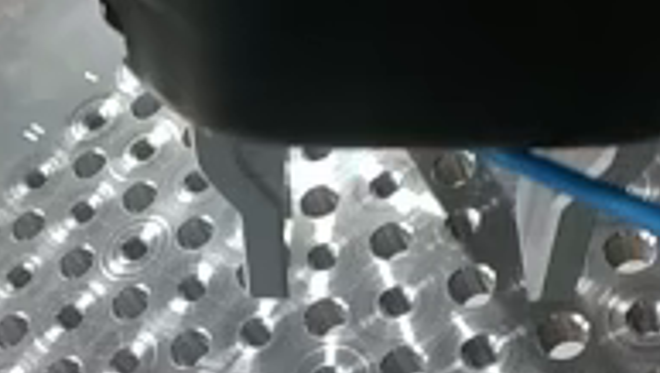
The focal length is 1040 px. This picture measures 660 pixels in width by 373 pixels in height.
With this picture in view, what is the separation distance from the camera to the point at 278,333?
0.643 ft

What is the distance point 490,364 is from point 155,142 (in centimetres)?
10.1

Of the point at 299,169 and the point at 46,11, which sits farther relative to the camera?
the point at 46,11

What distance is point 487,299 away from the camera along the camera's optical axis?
7.28 inches

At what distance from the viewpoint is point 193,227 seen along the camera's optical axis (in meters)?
0.22

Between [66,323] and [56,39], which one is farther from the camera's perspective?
[56,39]

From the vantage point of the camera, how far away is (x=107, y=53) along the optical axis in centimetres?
26.5

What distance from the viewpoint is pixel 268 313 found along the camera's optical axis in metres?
0.20

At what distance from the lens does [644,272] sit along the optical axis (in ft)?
0.58

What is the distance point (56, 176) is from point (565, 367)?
0.13 m

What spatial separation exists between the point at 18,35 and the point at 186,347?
12.2cm

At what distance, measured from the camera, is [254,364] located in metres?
0.19

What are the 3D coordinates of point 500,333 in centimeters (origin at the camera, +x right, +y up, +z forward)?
(3.0, -2.6, 18.0)

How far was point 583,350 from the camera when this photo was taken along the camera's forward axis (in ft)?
0.57

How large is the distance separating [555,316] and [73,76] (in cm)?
14.4

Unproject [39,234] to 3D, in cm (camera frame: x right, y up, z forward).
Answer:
(-6.5, -1.1, 23.4)

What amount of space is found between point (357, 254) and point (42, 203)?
0.270 feet

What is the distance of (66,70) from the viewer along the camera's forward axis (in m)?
0.27

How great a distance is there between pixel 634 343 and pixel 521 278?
23 mm

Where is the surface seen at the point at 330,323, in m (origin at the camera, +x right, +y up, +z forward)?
(0.000, -0.026, 0.195)

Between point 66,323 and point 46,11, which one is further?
point 46,11
